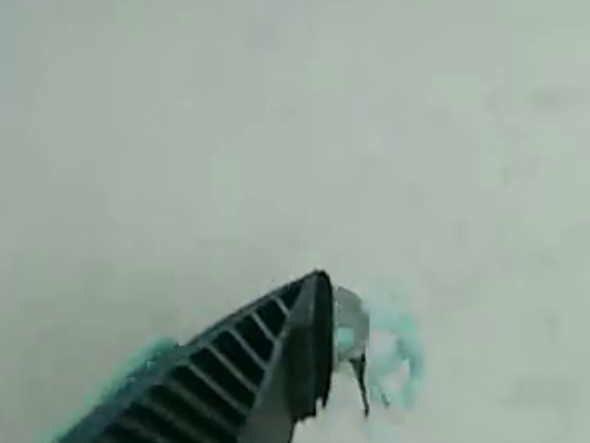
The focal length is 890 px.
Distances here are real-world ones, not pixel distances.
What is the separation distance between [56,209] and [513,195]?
0.677ft

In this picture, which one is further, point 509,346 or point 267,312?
point 509,346

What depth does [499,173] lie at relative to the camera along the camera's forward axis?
0.374 m

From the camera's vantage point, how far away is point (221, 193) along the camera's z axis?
404 mm

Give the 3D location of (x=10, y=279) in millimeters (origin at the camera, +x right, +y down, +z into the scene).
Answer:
(-124, 25, 414)

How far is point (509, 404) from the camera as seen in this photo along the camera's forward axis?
13.31 inches

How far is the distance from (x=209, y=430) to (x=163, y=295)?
290mm

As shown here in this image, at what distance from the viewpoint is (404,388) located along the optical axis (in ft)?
1.151

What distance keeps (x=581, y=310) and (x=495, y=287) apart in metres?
0.034

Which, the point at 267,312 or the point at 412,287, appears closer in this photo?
the point at 267,312

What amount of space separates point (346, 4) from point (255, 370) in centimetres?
33.4

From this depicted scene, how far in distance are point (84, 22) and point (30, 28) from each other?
29 millimetres

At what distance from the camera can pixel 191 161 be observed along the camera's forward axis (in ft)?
1.358

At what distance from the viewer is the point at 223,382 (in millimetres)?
113

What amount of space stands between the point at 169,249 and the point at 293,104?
85 millimetres

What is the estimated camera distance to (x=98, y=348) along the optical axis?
15.33 inches

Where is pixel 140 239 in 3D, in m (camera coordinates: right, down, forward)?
(-0.068, 0.007, 0.405)

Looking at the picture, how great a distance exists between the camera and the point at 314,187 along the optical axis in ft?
1.291

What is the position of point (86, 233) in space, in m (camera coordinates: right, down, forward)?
(-0.092, 0.005, 0.413)

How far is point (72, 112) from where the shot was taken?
0.441 metres
